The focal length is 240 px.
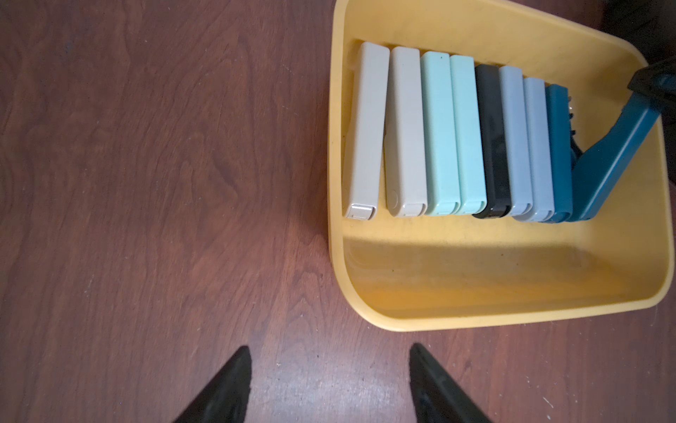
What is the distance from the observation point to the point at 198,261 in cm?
19.4

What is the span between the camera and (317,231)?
219 millimetres

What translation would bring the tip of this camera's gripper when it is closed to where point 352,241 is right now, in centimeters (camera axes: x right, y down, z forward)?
(1.7, -2.6, 13.1)

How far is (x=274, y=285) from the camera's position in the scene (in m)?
0.21

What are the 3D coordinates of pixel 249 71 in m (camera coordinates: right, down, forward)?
(-0.077, -0.121, 0.215)

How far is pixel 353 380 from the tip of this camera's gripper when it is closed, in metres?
0.15

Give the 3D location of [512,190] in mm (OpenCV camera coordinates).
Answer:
(173, -21, 229)

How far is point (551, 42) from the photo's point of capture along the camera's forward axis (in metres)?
0.21

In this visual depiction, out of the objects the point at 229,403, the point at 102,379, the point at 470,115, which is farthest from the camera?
the point at 470,115

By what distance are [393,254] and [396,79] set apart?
0.15 meters

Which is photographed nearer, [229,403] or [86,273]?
[229,403]

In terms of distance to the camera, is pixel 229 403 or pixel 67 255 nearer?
pixel 229 403

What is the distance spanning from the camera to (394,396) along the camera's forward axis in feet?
0.74

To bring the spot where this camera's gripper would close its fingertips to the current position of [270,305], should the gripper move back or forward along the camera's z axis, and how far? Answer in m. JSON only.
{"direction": "forward", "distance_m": 0.110}

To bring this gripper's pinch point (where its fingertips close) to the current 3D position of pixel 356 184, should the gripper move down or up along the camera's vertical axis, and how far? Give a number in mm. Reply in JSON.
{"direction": "up", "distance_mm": 73}

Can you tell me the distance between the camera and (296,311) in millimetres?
210

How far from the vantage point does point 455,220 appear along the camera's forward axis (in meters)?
0.25

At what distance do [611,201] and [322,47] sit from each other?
356mm

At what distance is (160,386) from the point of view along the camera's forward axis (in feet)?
0.59

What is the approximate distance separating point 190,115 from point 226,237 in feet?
0.34

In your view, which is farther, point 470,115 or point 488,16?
point 470,115

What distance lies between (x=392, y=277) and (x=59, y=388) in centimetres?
26.5

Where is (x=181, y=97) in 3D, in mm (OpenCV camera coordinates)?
(-129, -92, 200)

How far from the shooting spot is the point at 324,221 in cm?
22.1

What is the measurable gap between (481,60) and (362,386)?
31.3 cm

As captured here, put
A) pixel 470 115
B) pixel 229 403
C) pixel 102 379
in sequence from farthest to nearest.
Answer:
pixel 470 115 → pixel 102 379 → pixel 229 403

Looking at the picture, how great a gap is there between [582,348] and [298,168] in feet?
1.29
